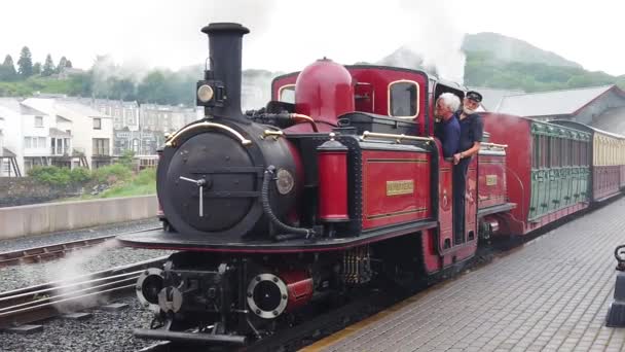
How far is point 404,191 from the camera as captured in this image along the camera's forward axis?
25.1 feet

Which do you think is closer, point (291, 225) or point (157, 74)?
point (291, 225)

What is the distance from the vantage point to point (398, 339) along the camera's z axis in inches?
247

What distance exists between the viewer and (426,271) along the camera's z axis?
8156 mm

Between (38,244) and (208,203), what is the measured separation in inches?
354

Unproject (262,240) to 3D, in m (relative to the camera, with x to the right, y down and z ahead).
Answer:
(-0.44, 0.57, 6.29)

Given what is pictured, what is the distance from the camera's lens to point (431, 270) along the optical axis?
8.31 metres

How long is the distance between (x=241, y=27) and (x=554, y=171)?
1171 cm

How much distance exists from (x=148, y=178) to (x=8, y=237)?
49.9 feet

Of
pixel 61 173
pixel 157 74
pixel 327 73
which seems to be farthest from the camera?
pixel 157 74

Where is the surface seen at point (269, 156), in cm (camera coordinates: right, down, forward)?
(-38, -17, 627)

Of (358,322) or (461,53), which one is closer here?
(358,322)

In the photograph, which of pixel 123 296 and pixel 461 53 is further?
pixel 461 53

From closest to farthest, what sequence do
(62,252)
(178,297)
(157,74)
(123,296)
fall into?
(178,297) → (123,296) → (62,252) → (157,74)

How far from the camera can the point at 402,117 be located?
838 centimetres

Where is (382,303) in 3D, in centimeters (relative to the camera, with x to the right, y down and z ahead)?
(85, 153, 852)

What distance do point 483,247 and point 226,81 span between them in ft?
25.8

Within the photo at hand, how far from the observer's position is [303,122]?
7.22m

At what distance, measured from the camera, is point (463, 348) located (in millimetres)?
5977

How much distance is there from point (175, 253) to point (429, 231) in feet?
10.4

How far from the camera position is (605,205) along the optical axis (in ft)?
82.2

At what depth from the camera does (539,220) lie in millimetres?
14367

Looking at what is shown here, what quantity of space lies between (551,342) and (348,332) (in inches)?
70.4
